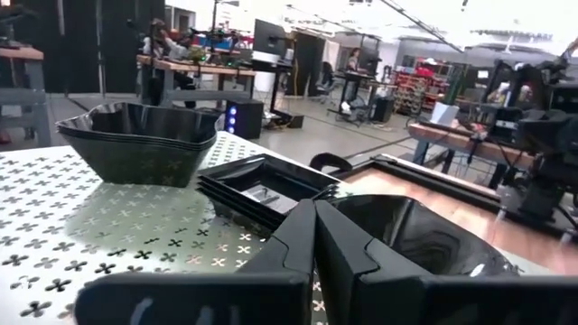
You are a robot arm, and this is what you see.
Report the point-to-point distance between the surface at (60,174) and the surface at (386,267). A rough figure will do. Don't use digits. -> twenty-one centimetres
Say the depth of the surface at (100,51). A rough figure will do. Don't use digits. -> three hundred eighty-eight centimetres
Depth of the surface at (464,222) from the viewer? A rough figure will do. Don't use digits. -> fifty-seven centimetres
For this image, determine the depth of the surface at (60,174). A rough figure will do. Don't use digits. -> nineteen centimetres
